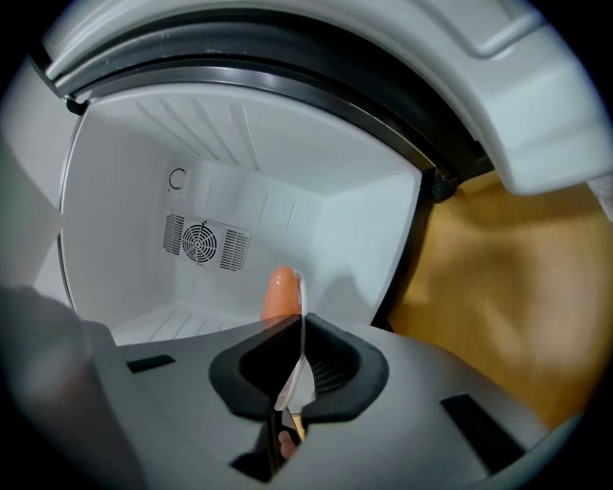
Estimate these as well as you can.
Operator: Does pixel [256, 144] or pixel [214, 258] sit farther from the camera?
Robot: Pixel [214, 258]
Operator: 9 in — is pixel [250, 317] closer than that to the camera?
Robot: Nope
Operator: Pick the farther one: pixel [233, 202] or pixel [334, 180].
Robot: Pixel [233, 202]
Operator: Camera distance of pixel [354, 278] in inches? A rough figure will do.
Robot: 7 in
Operator: Depth to pixel [435, 204], please. I need it in inches. A rough figure will do.
Robot: 5 in
Operator: I need the actual distance from pixel [334, 180] to pixel [233, 202], not the on-screen one. I need it in inches. A rough figure will do.
Robot: 8 in
